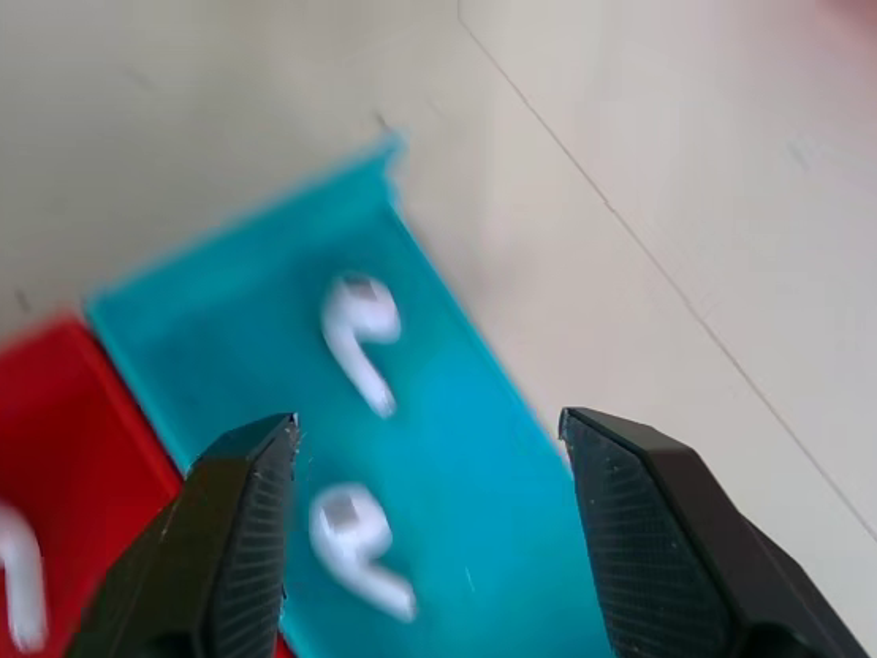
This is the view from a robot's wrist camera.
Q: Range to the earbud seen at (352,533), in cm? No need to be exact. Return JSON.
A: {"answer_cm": 16}
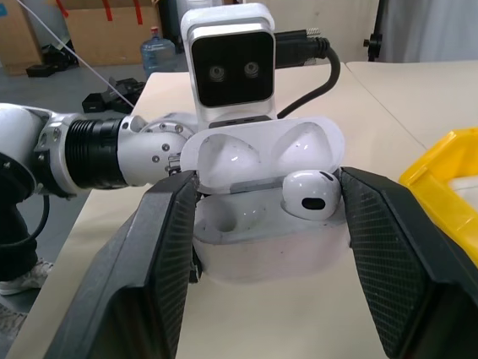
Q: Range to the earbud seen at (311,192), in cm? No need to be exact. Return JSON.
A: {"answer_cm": 10}
